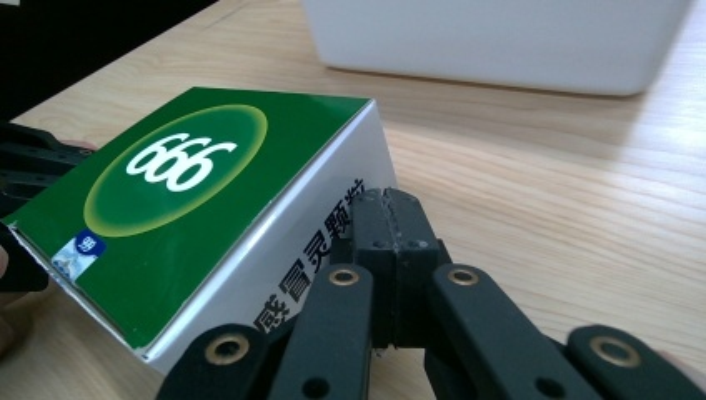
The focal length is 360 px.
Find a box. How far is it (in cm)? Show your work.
Location: (180, 232)
Edge pixels: (88, 311), (374, 103)
Size in pixels = sqrt((374 - 88)^2 + (311 - 103)^2) = 354 px
Actual size: about 9.5 cm
Depth = focal length * actual size / size in pixels = 360 * 9.5 / 354 = 9.7 cm
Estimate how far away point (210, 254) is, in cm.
9.3
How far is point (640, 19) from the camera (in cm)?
15.6
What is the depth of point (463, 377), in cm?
6.3
